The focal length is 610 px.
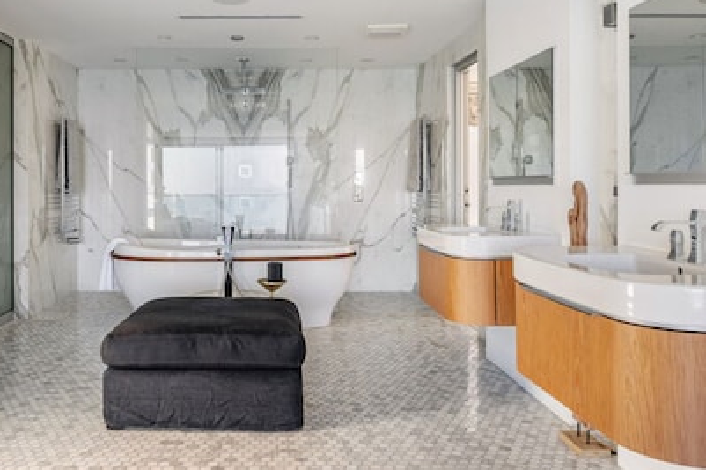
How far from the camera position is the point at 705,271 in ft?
6.91

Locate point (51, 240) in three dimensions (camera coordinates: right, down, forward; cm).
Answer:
(-295, 6, 569)

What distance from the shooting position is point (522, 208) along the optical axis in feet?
12.5

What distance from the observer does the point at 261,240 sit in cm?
556

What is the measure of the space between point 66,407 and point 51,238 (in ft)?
9.97

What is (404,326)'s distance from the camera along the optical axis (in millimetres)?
5298

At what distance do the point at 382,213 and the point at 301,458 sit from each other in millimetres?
4358

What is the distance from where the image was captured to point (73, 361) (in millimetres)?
3944

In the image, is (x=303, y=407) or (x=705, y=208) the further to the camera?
(x=303, y=407)

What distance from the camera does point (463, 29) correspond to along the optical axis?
16.6ft

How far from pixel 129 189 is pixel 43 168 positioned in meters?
0.83

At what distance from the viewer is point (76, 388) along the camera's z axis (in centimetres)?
345

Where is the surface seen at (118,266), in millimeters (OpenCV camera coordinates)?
(-1943, 266, 4895)

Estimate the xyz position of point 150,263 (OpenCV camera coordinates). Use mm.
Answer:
(-1634, 229, 4789)

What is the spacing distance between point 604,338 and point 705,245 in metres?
0.61

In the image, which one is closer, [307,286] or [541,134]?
[541,134]

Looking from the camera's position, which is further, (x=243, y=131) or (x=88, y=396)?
(x=243, y=131)

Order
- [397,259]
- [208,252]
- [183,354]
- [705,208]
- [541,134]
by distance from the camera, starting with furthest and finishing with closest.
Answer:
[397,259] > [208,252] > [541,134] > [183,354] > [705,208]

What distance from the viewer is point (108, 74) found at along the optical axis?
6.28 meters

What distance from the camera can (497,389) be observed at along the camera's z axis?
12.2 ft

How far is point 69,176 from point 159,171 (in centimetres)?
118

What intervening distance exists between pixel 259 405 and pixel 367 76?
4.55m

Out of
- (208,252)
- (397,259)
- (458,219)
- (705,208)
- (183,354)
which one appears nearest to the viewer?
(705,208)
